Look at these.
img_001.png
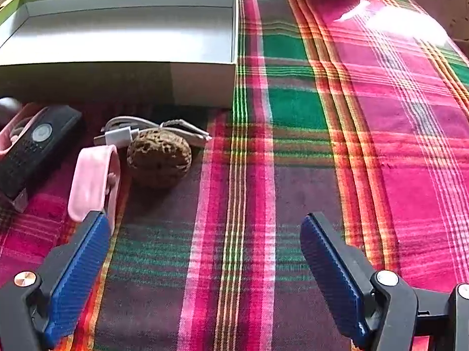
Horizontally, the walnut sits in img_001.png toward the left.
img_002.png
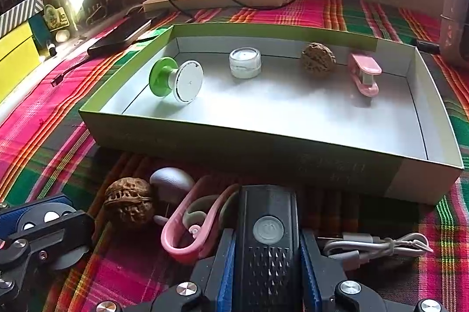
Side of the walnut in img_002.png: right.
